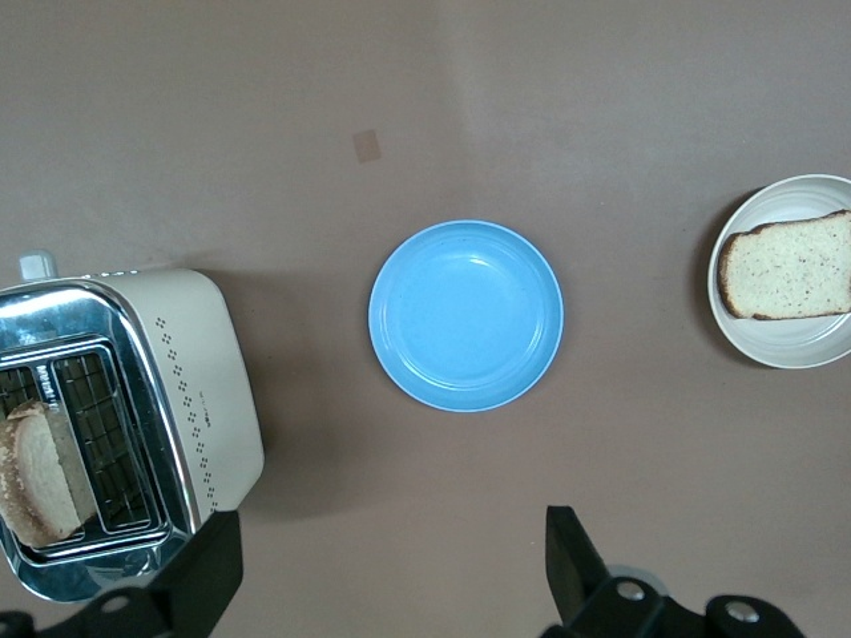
(1) To hold on to the toaster for as long as possible while panning, which way should the camera go, right or left?
Solution: Left
(2) For someone facing the lens head-on, which arm, left or right, could reach the toaster without crossing their body?
Solution: Right
